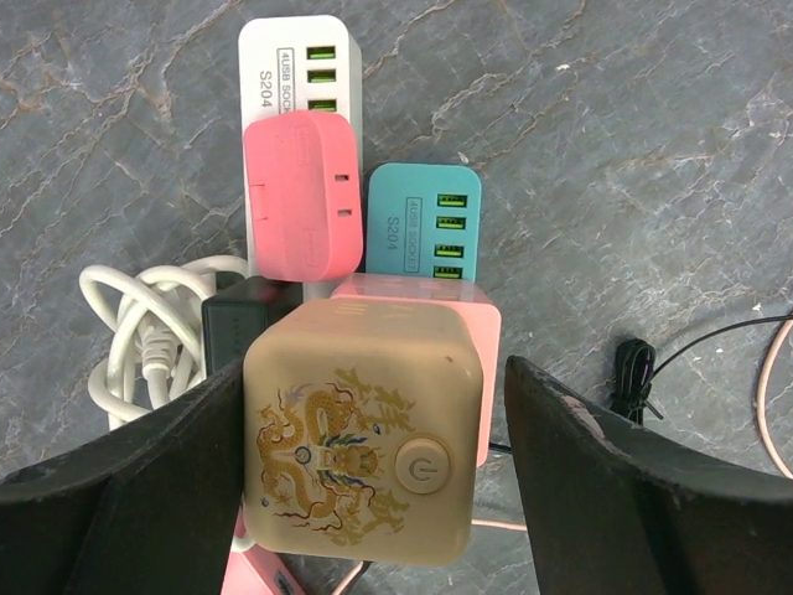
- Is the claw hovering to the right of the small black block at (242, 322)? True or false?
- True.
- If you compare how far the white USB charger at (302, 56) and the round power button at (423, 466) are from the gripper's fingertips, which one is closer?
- The round power button.
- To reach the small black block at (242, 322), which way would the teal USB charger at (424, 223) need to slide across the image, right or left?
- Left.
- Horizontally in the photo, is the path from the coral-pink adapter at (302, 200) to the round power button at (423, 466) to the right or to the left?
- Right.
